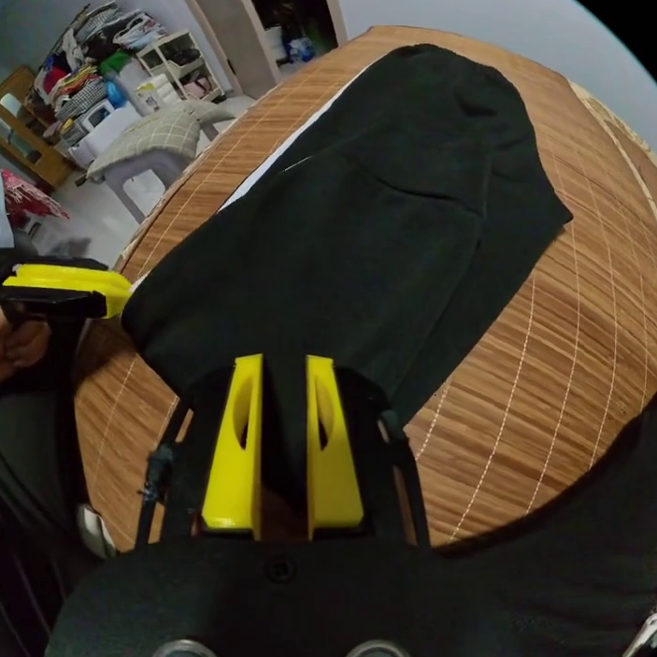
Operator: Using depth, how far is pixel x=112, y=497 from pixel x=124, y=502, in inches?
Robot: Best guess: 1.0 inches.
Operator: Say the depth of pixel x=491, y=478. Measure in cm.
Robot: Maybe 18.4 centimetres.
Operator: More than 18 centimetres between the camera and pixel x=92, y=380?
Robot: Yes.
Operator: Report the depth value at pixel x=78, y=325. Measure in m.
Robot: Roughly 0.291 metres.
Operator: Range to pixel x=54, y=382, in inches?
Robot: 8.7 inches from the camera.
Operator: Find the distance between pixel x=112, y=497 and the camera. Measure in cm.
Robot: It's roughly 20.2 centimetres from the lens.
